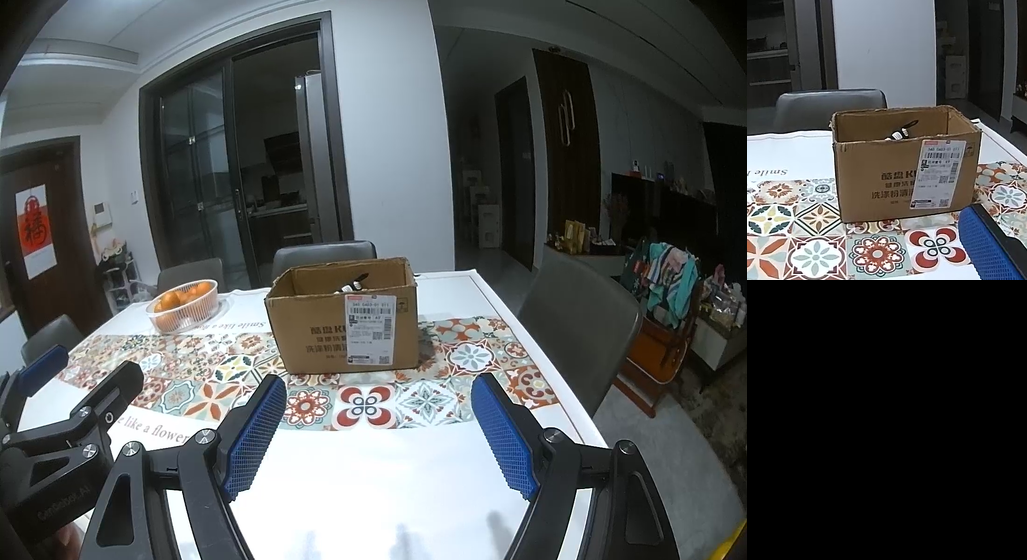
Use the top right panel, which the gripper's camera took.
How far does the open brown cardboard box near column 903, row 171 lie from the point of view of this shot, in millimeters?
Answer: Roughly 449 millimeters.
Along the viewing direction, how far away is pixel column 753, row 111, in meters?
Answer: I'd estimate 3.368 meters.
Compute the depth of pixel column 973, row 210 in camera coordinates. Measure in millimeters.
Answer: That's 110 millimeters.
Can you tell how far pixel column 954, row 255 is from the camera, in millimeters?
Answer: Maybe 405 millimeters.
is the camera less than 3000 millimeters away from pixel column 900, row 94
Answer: yes
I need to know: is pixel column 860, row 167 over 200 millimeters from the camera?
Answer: yes
